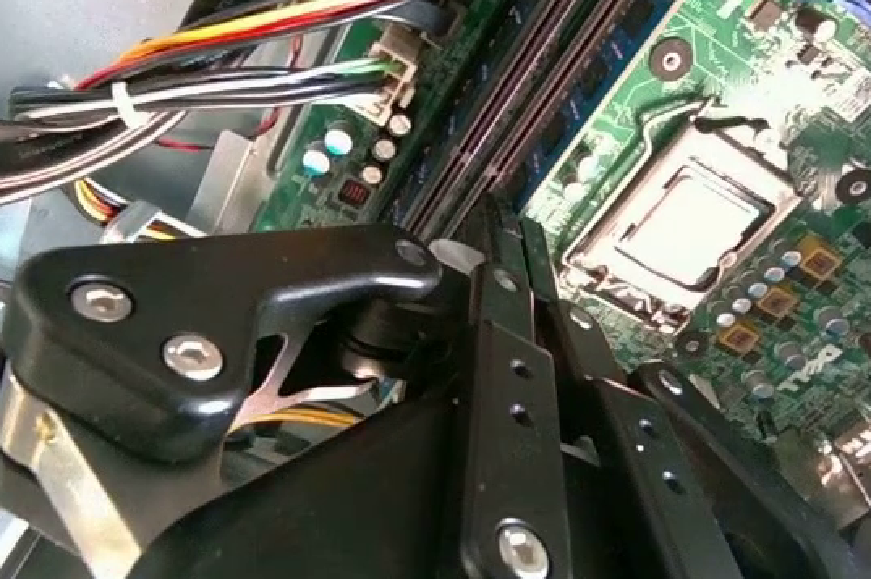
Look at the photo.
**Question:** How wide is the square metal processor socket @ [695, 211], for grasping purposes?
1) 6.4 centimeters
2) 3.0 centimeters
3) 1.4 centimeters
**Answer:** 1)

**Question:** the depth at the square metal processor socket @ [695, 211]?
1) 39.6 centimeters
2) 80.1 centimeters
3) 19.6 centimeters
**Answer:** 3)

